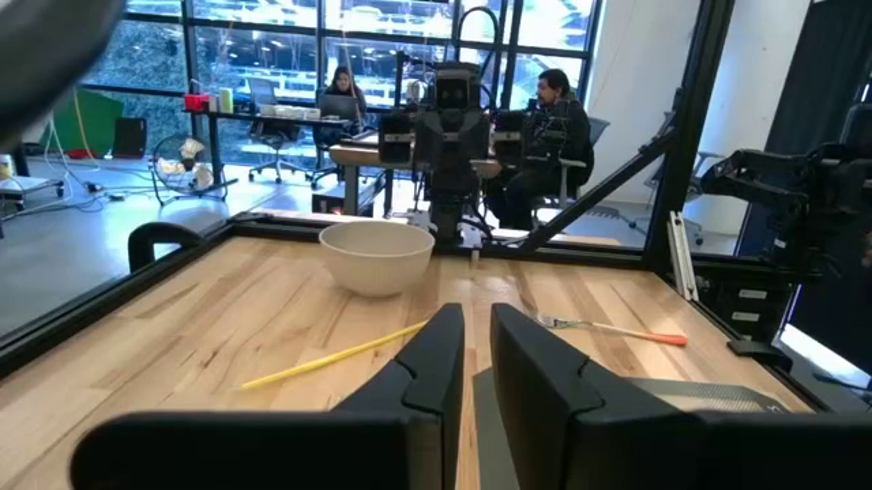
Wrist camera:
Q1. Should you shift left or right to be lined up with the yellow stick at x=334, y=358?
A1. Left.

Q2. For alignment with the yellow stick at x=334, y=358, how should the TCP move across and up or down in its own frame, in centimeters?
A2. Left by 11.5 cm, then down by 19.6 cm.

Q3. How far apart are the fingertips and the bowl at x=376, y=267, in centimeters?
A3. 44.1 cm.

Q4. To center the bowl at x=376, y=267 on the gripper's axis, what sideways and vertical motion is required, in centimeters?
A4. Left by 8.8 cm, then down by 15.0 cm.

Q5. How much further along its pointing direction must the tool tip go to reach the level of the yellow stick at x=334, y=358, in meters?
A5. 0.278 m.

